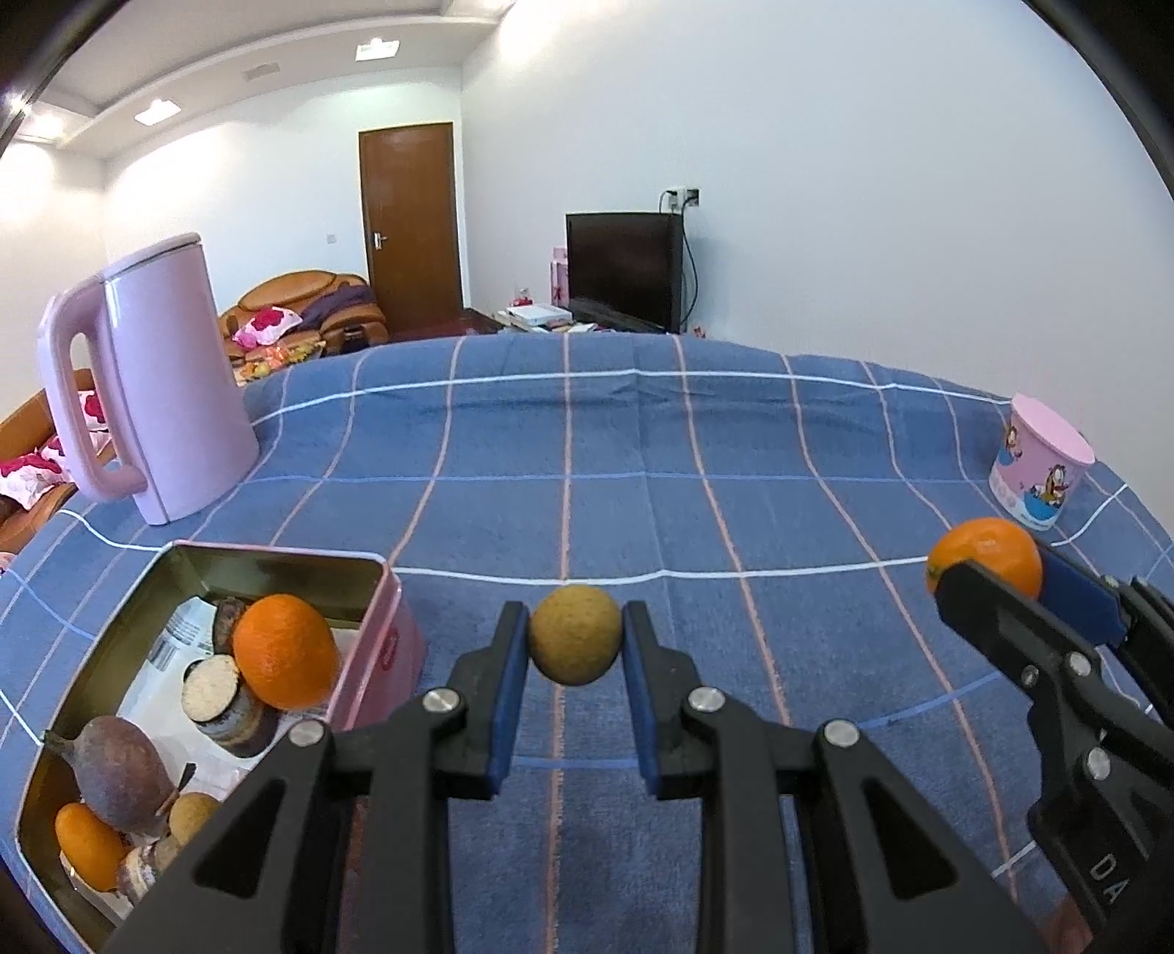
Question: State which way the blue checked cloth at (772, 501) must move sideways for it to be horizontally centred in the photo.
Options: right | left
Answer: left

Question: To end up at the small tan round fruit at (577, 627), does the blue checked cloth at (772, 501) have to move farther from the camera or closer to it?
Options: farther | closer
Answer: closer

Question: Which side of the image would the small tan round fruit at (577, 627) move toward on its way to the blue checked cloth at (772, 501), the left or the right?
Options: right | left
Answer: right

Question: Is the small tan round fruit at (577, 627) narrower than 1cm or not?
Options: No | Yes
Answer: No

